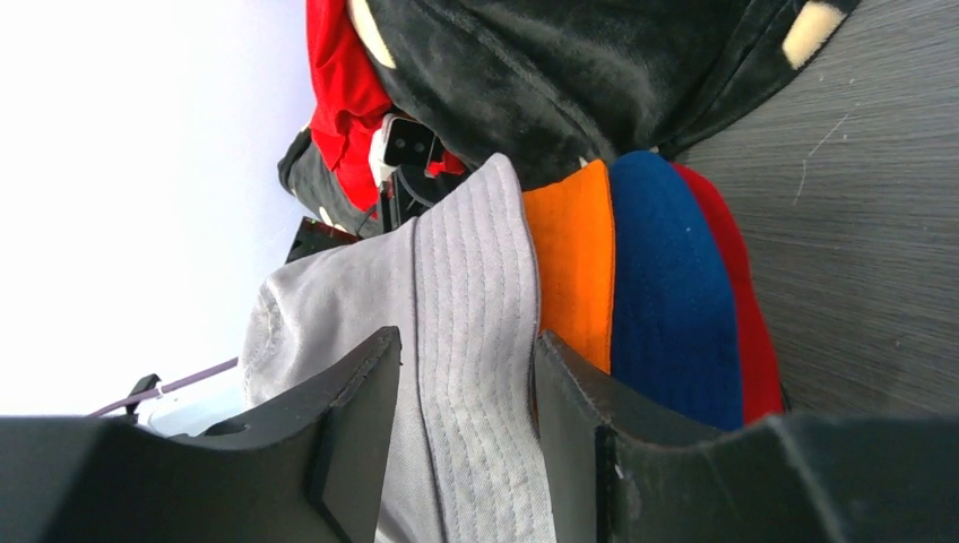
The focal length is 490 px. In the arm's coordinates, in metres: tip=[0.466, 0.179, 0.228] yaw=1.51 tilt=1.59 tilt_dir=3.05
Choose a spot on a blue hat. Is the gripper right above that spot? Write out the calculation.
Blue hat: at (674, 356)
Going straight down, the gripper lands at: (502, 347)
Offset right in the picture ≈ 0.020 m
Offset up in the picture ≈ 0.000 m
Picture right, in the arm's axes = (cos(yaw), sin(yaw)) = (cos(1.51), sin(1.51)) = (0.061, 0.998)
Picture up, in the arm's axes = (-sin(yaw), cos(yaw)) = (-0.998, 0.061)
Move = offset right · picture right + offset up · picture up = 0.020 · (0.061, 0.998) + 0.000 · (-0.998, 0.061) = (0.001, 0.020) m
New position = tip + move = (0.466, 0.179) + (0.001, 0.020) = (0.467, 0.199) m
Length of the move = √(0.001² + 0.020²) = 0.02002 m
Lined up (within 0.02 m)? 0.02002 ≥ 0.02, so no
